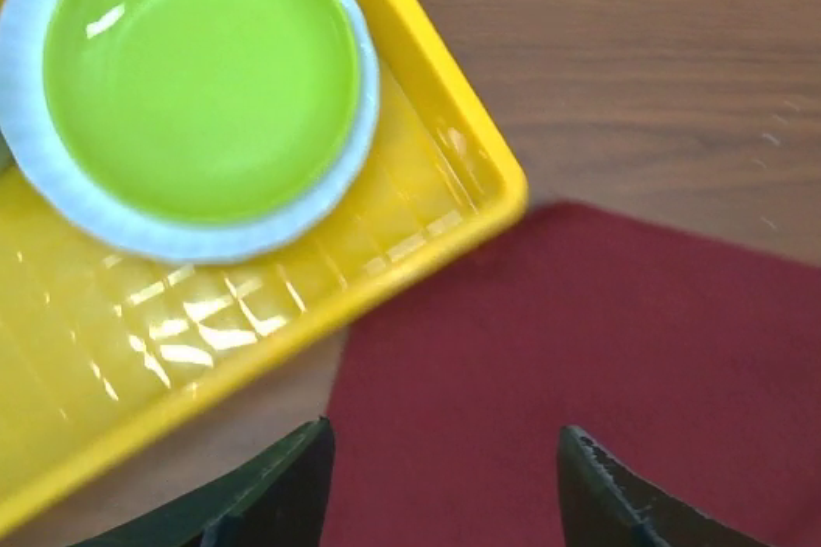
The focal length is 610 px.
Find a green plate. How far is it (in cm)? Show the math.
Location: (202, 76)
Edges: (45, 91), (358, 91)
Apparent span = 358 - 45 = 313 px
Physical span ≈ 15.0 cm
Distance = focal length · physical span / apparent span = 610 · 15.0 / 313 = 29.2 cm
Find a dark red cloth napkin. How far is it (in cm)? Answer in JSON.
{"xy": [782, 393], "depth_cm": 38.4}
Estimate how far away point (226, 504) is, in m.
0.09
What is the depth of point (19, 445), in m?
0.32
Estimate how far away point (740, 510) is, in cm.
37.8
